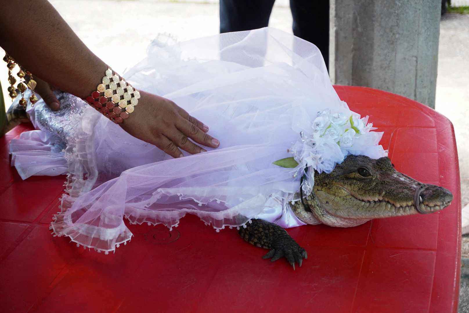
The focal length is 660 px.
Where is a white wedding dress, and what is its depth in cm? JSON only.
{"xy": [213, 182], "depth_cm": 116.3}
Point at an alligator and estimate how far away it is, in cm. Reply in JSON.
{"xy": [349, 203], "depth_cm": 111.5}
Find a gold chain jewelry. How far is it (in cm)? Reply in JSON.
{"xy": [114, 97], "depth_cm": 108.0}
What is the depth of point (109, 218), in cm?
113.4
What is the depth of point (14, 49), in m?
1.005
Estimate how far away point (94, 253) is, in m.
1.134
